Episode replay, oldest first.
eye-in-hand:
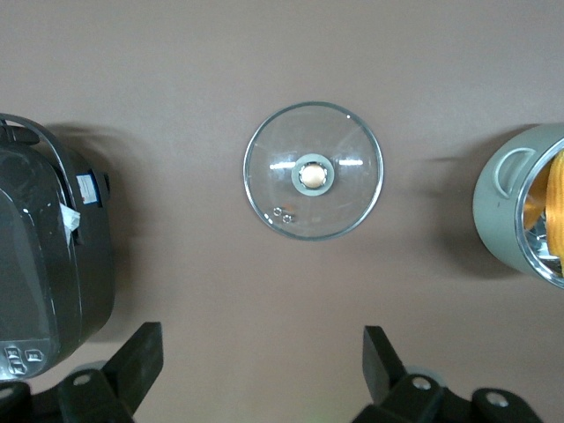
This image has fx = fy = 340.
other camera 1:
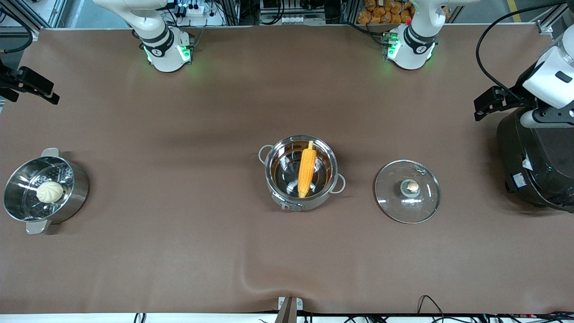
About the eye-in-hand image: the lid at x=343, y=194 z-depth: 603mm
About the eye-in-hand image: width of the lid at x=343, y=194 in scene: 243mm
